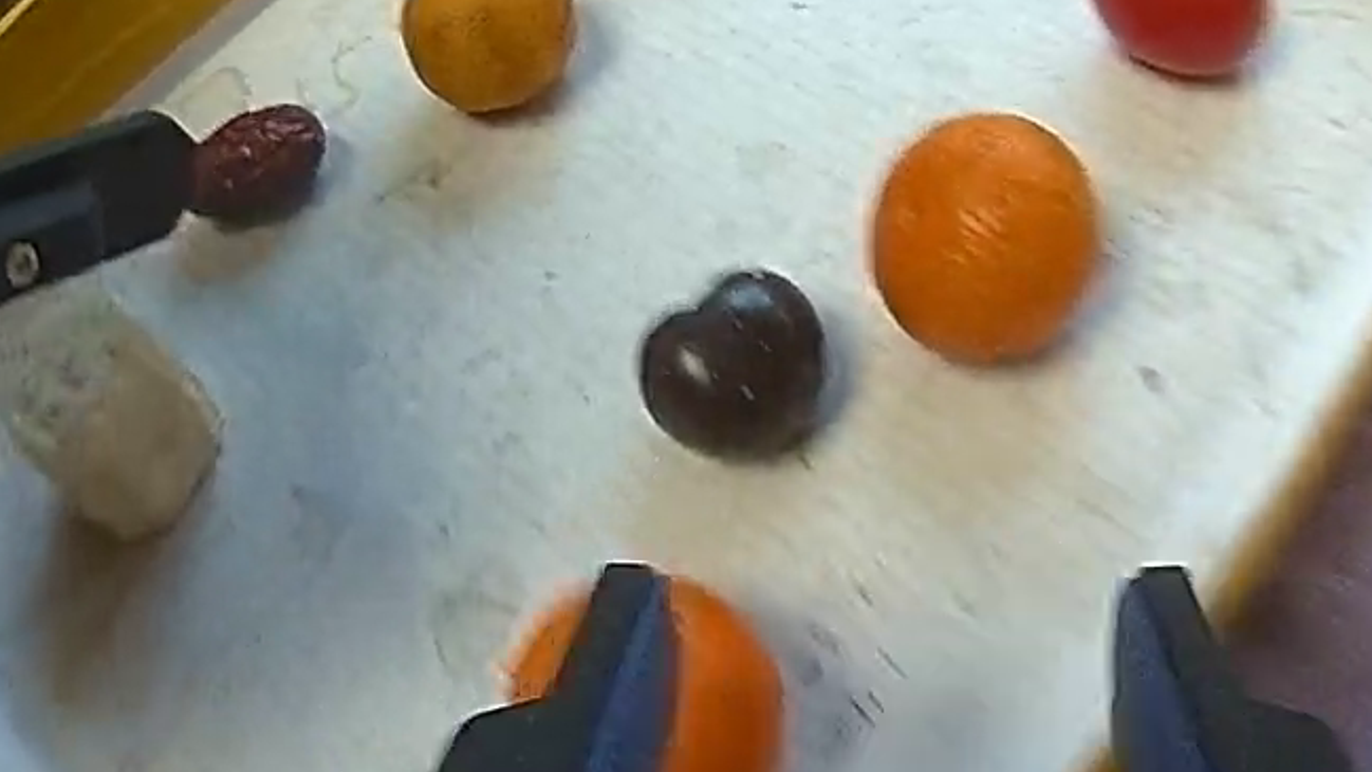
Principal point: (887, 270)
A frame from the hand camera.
1. In the camera's frame, with x right, y down, z forward, what is the (x, y, z) position of the dark round cherry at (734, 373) in cm?
(-2.0, 1.5, 17.8)
